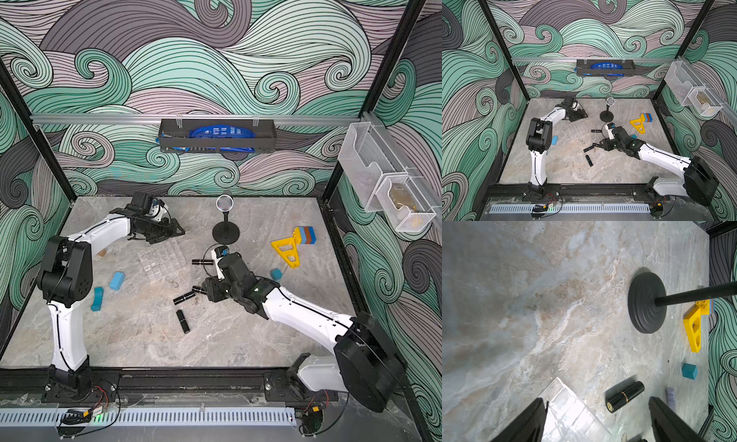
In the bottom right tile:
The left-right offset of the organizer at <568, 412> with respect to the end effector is 3.8 cm to the left.
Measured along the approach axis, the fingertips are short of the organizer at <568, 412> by 4.1 cm.
